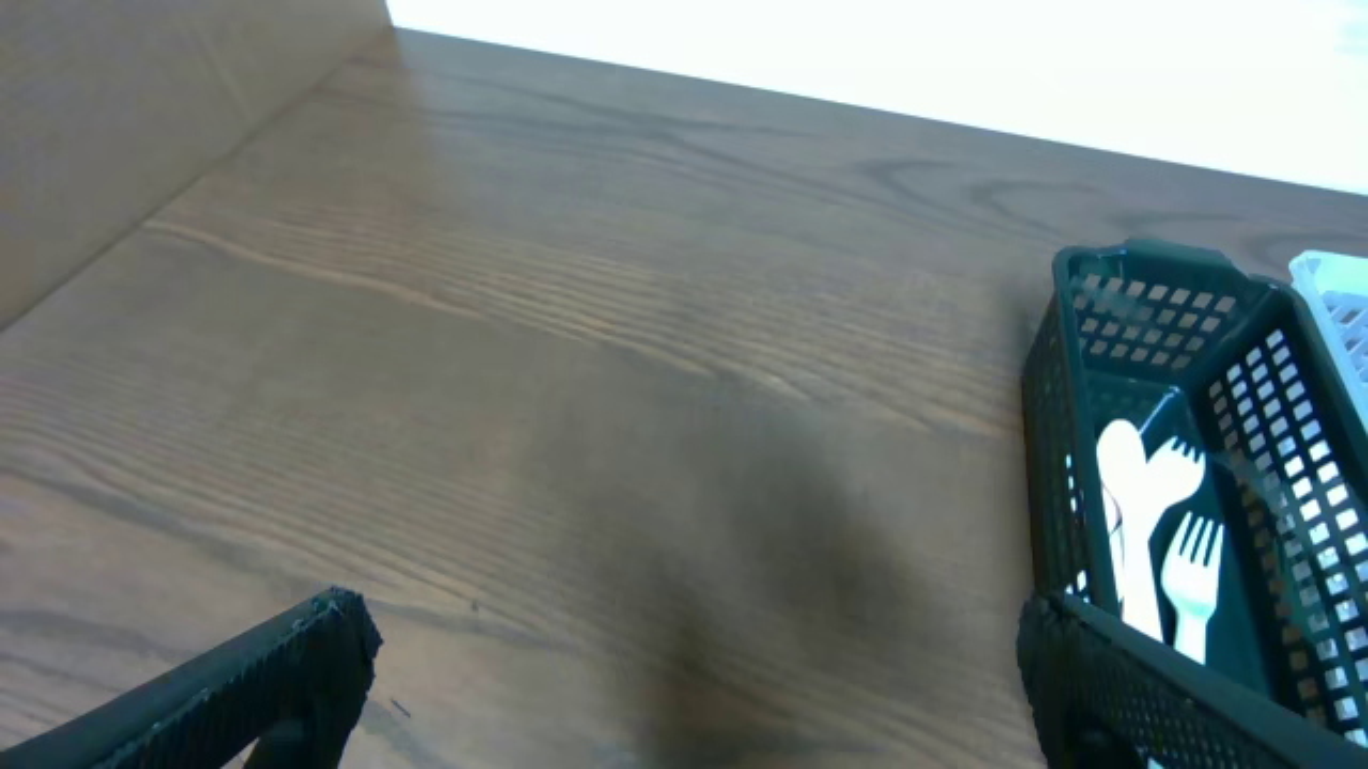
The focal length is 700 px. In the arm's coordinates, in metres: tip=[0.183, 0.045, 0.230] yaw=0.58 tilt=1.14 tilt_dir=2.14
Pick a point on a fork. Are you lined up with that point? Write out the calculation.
Fork: pixel (1189, 577)
Where the gripper would land, going straight down: below the picture
Gap right in the picture ≈ 0.260 m
Gap up in the picture ≈ 0.112 m
Picture right, in the arm's axes = (cos(yaw), sin(yaw)) = (cos(0.58), sin(0.58)) = (0.836, 0.548)
Picture up, in the arm's axes = (-sin(yaw), cos(yaw)) = (-0.548, 0.836)
Move = gap right × picture right + gap up × picture up = 0.260 × (0.836, 0.548) + 0.112 × (-0.548, 0.836) = (0.156, 0.236) m
Goal = tip + move = (0.183, 0.045) + (0.156, 0.236) = (0.339, 0.281) m
Length of the move = √(0.156² + 0.236²) = 0.283 m
Lined up (within 0.02 m)? 0.283 ≥ 0.02, so no
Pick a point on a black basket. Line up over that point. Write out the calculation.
Black basket: pixel (1180, 349)
Where the gripper would land, going straight down: below the picture
Gap right in the picture ≈ 0.300 m
Gap up in the picture ≈ 0.246 m
Picture right, in the arm's axes = (cos(yaw), sin(yaw)) = (cos(0.58), sin(0.58)) = (0.836, 0.548)
Picture up, in the arm's axes = (-sin(yaw), cos(yaw)) = (-0.548, 0.836)
Move = gap right × picture right + gap up × picture up = 0.300 × (0.836, 0.548) + 0.246 × (-0.548, 0.836) = (0.116, 0.370) m
Goal = tip + move = (0.183, 0.045) + (0.116, 0.370) = (0.299, 0.415) m
Length of the move = √(0.116² + 0.370²) = 0.388 m
Lined up before the move (within 0.02 m)? 0.388 ≥ 0.02, so no
